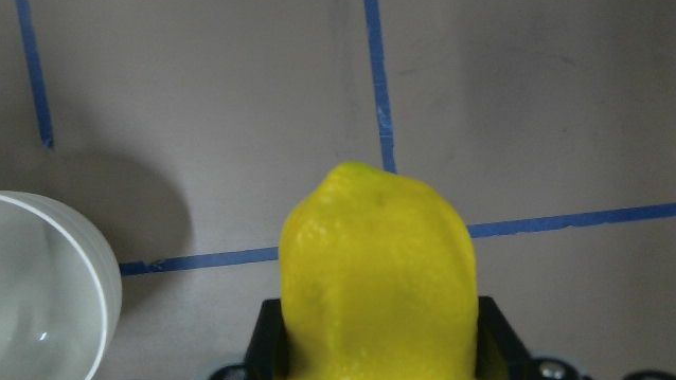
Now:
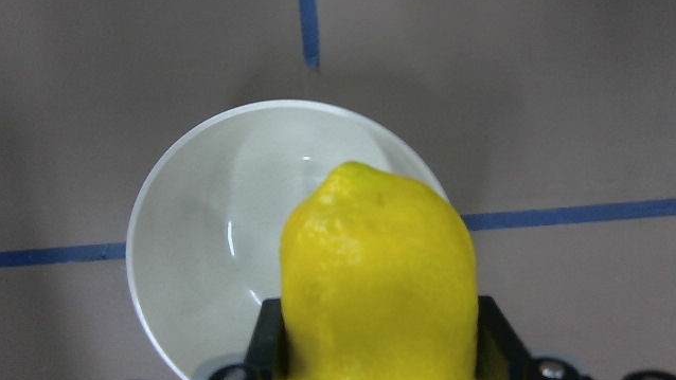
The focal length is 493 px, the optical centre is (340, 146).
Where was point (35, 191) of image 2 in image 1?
out of view
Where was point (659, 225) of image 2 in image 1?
hidden
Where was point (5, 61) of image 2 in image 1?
out of view
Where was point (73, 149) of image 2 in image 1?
out of view
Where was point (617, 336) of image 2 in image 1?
hidden
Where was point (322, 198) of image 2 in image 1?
moved
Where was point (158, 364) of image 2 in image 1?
out of view
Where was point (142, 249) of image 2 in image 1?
out of view
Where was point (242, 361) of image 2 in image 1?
on the gripper
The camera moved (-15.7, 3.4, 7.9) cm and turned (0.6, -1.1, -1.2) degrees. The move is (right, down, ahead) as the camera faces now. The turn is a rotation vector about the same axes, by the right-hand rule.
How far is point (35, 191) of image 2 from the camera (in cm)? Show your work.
In image 1: out of view, so can't triangulate
Estimated depth ≈ 30.1 cm
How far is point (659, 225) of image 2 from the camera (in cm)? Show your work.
In image 1: hidden, so can't triangulate
Estimated depth ≈ 28.0 cm
